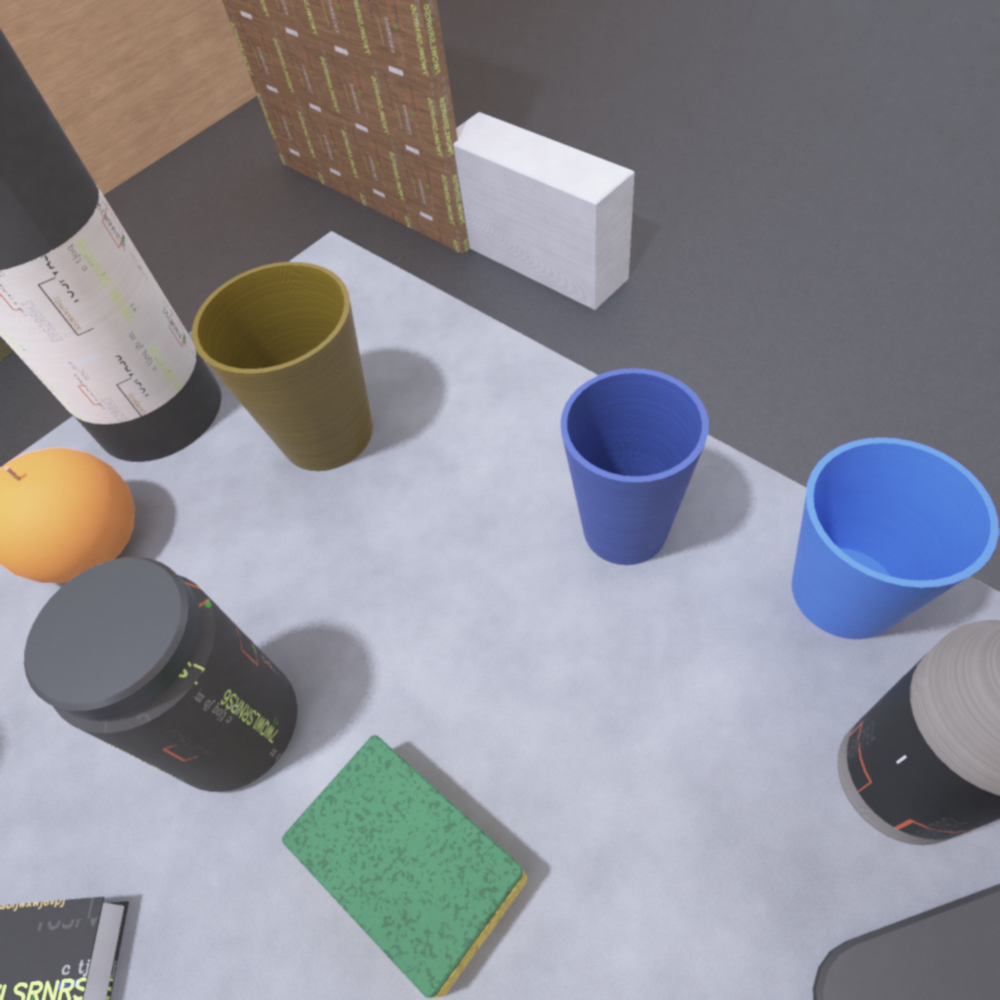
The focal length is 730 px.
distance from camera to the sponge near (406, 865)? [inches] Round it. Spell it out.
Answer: twelve inches
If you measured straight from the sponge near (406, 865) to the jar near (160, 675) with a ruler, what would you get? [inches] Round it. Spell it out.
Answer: five inches
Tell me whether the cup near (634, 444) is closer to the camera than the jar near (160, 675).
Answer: no
